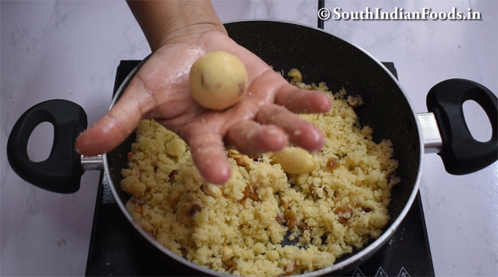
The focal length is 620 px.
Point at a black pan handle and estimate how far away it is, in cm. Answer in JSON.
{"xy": [61, 148], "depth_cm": 62.4}
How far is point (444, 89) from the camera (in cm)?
67.2
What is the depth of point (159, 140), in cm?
70.3
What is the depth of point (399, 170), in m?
0.694
